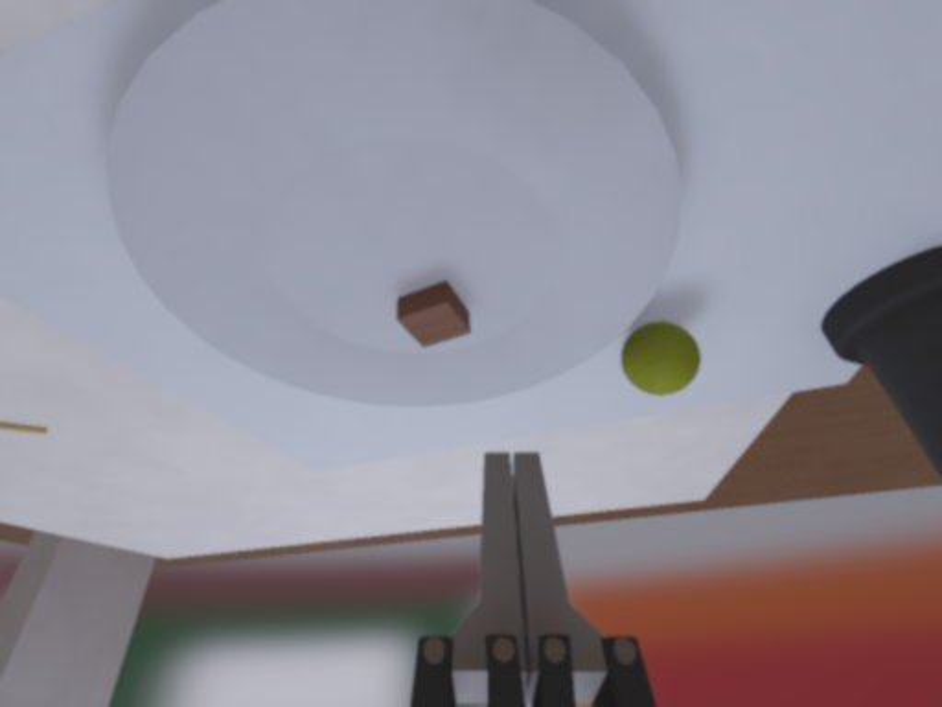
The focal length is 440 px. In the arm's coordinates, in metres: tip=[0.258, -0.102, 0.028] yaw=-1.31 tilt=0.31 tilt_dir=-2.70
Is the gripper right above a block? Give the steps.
Block: at (433, 313)
Spot straight below the gripper: (486, 255)
Gap right in the picture ~ -0.027 m
Gap up in the picture ~ -0.023 m
Picture right, in the arm's axes = (cos(yaw), sin(yaw)) = (cos(-1.31), sin(-1.31)) = (0.258, -0.966)
Picture up, in the arm's axes = (-sin(yaw), cos(yaw)) = (0.966, 0.258)
Move = gap right * picture right + gap up * picture up = -0.027 * (0.258, -0.966) + (-0.023) * (0.966, 0.258) = (-0.029, 0.020) m
Target = tip + move = (0.258, -0.102) + (-0.029, 0.020) = (0.229, -0.082) m
Length of the move = sqrt((-0.029)**2 + 0.020**2) = 0.035 m
Lined up (within 0.02 m)? 0.035 >= 0.02, so no
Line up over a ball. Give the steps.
Ball: at (661, 358)
Spot straight below the gripper: (486, 255)
Gap right in the picture ~ 0.092 m
Gap up in the picture ~ -0.054 m
Picture right, in the arm's axes = (cos(yaw), sin(yaw)) = (cos(-1.31), sin(-1.31)) = (0.258, -0.966)
Picture up, in the arm's axes = (-sin(yaw), cos(yaw)) = (0.966, 0.258)
Move = gap right * picture right + gap up * picture up = 0.092 * (0.258, -0.966) + (-0.054) * (0.966, 0.258) = (-0.028, -0.103) m
Target = tip + move = (0.258, -0.102) + (-0.028, -0.103) = (0.230, -0.205) m
Length of the move = sqrt((-0.028)**2 + (-0.103)**2) = 0.107 m
Lined up to begin with (within 0.02 m)? 0.107 >= 0.02, so no
